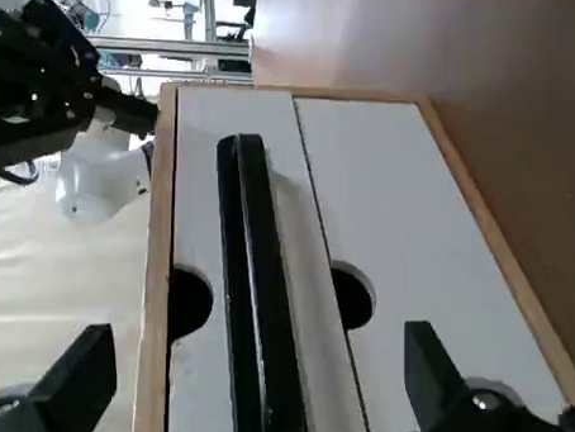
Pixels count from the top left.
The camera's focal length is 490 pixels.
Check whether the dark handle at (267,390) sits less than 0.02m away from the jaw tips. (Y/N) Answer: N
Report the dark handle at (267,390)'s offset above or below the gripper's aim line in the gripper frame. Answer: down 0.033m
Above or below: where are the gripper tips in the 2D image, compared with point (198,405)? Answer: above
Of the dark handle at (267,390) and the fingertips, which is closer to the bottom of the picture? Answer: the dark handle at (267,390)
